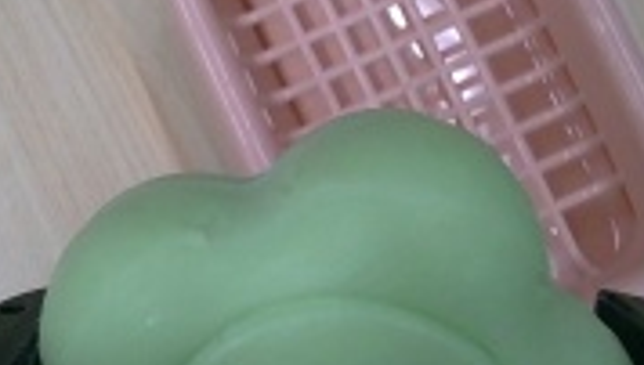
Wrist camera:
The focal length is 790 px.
**How far away does the spot at column 113, row 16 sit from the point where this was shot?
Options: 42.0 cm | 20.0 cm | 88.2 cm**
20.0 cm

**Straight-line distance, the spot at column 385, row 178 to the dish @ column 428, row 23?
Options: 12.8 cm | 27.0 cm**
12.8 cm

**How far is the spot at column 642, row 265 to the spot at column 153, row 254?
Options: 4.9 cm | 7.9 cm | 21.1 cm | 12.9 cm**
12.9 cm

**depth from camera for the dish @ column 428, row 23
Options: 18.9 cm | 10.9 cm**
18.9 cm

**Checking: how far is the spot at column 562, row 355 from the spot at column 175, row 70?
Options: 14.6 cm | 25.2 cm | 8.4 cm | 4.9 cm**
14.6 cm

